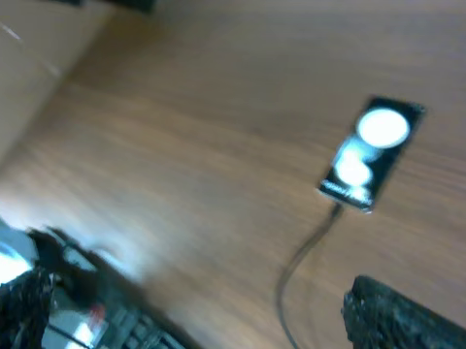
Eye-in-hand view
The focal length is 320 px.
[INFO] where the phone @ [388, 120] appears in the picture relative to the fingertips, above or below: above
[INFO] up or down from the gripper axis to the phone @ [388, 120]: down
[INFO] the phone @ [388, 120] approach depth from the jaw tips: 13.7 inches
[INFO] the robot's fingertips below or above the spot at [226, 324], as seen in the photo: above
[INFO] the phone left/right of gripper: right
